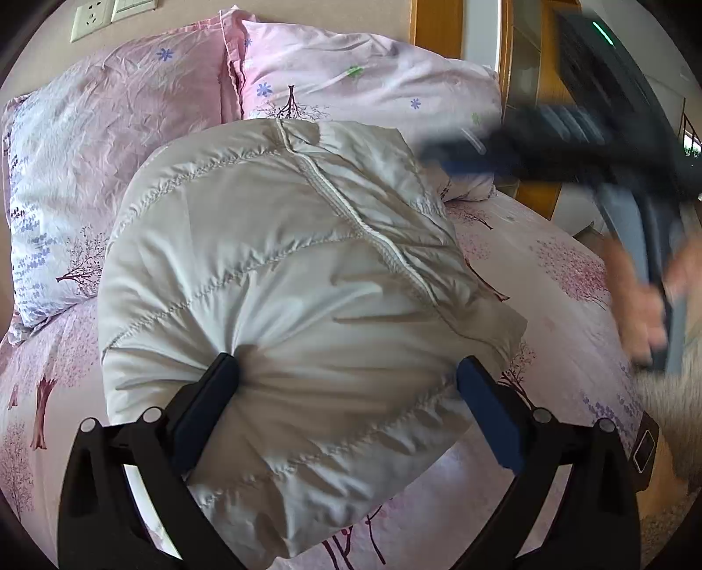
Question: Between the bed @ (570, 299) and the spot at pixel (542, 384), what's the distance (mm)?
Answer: ~185 mm

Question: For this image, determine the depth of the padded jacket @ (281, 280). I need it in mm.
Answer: ~116 mm

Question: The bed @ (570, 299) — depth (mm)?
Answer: ~295 mm

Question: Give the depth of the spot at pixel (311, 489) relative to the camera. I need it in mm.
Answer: ~77 mm

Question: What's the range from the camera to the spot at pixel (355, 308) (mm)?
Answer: ~116 mm

